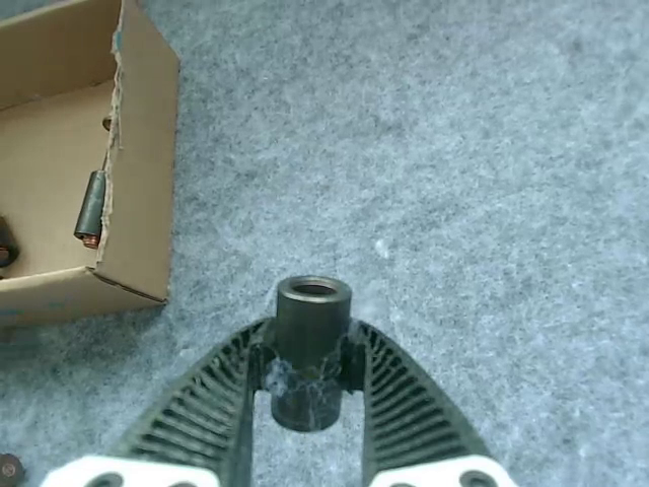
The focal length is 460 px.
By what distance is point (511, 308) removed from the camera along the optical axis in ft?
0.60

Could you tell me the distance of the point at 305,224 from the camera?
0.22 meters

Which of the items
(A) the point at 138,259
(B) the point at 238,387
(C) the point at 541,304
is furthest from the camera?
(A) the point at 138,259

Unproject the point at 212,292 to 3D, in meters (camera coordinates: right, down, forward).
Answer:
(-0.059, 0.023, 0.218)

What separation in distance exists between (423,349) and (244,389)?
0.345 ft

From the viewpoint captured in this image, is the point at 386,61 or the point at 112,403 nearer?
the point at 112,403

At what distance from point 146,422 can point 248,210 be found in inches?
5.95

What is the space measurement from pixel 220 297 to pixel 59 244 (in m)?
0.10

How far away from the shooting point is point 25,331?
23.7cm

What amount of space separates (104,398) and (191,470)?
0.16 metres

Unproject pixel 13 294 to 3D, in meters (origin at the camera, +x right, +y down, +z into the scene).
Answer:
(-0.131, 0.021, 0.186)

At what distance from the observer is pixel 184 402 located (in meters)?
0.09

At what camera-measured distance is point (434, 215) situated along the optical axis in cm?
20.4

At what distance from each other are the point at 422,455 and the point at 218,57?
252mm

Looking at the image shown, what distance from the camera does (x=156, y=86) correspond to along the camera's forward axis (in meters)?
0.24

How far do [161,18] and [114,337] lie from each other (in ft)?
0.66

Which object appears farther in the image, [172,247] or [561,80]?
[172,247]

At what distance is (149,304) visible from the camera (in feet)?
0.72

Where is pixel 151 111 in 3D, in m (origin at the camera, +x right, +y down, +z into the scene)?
(-0.094, -0.067, 0.233)

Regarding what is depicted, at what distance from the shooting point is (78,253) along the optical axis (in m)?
0.24

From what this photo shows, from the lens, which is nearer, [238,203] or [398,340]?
[398,340]

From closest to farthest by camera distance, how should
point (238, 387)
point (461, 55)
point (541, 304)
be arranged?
point (238, 387) → point (541, 304) → point (461, 55)

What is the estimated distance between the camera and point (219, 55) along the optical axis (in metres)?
0.27
